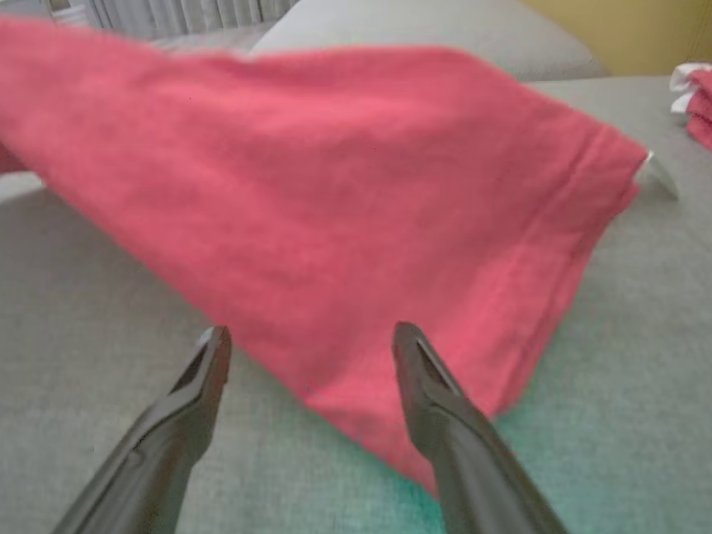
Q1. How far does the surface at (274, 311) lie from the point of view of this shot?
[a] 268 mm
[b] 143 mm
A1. b

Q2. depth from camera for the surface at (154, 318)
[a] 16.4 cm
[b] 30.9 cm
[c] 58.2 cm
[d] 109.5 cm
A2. a

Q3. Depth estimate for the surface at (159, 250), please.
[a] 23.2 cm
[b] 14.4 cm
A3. b

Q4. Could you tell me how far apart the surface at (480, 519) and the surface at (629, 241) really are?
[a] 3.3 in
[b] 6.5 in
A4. b

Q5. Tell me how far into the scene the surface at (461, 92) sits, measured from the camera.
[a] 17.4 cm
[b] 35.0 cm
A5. a

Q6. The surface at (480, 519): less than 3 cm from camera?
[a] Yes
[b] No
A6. b

